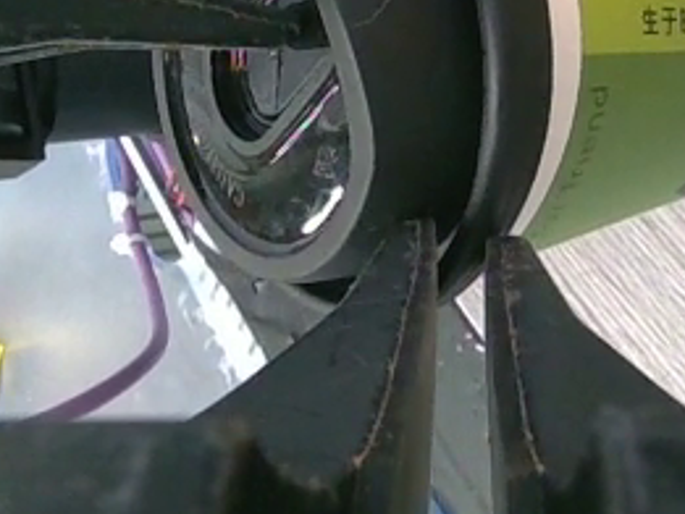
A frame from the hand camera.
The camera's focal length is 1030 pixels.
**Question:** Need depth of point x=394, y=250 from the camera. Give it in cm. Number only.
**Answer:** 13.5

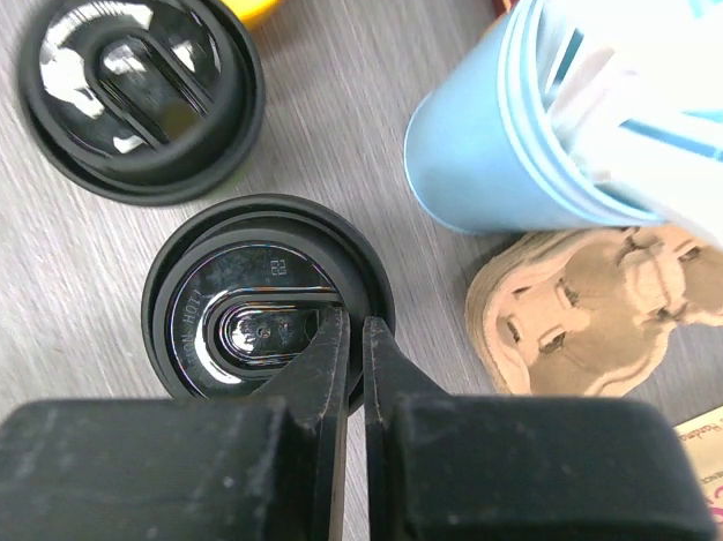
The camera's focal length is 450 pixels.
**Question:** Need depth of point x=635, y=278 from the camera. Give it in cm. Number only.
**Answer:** 25.4

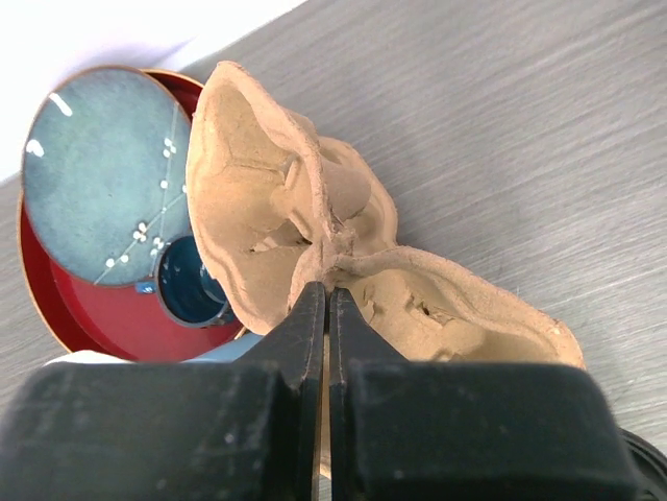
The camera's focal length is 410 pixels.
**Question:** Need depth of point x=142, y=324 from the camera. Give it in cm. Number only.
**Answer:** 41.2

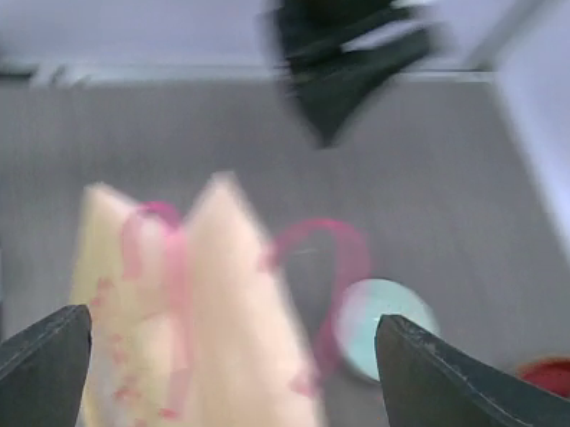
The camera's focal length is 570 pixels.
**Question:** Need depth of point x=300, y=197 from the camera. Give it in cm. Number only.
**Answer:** 67.9

